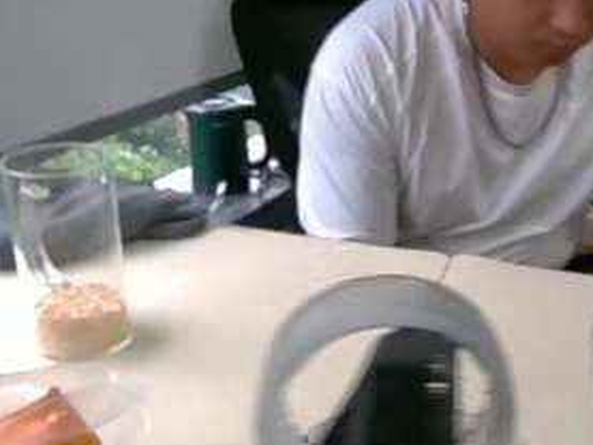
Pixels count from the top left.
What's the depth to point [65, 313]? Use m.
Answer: 0.542
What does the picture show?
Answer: A person in a white T-shirt sits at a pale table with a clear glass holding light brown contents, a blurry grey ring-shaped object and a black object, with a dark green mug in the background.
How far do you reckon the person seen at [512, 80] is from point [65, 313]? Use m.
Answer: 0.576
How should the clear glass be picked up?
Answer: Gently by its sides, kept upright.
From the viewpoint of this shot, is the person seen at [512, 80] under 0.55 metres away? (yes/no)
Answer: No
